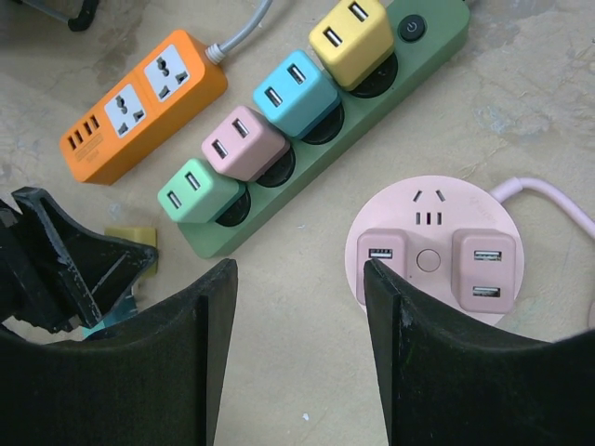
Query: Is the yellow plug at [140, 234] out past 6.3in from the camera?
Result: Yes
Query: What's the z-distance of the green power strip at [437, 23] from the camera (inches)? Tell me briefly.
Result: Estimated at 9in.
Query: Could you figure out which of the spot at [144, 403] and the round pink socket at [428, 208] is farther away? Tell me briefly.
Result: I think the round pink socket at [428, 208].
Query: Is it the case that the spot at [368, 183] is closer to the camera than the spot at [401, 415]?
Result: No
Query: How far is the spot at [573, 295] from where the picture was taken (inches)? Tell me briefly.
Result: 9in from the camera.
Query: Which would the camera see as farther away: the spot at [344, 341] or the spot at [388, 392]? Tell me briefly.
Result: The more distant is the spot at [344, 341].
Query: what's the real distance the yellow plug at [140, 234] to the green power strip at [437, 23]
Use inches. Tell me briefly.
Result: roughly 11in
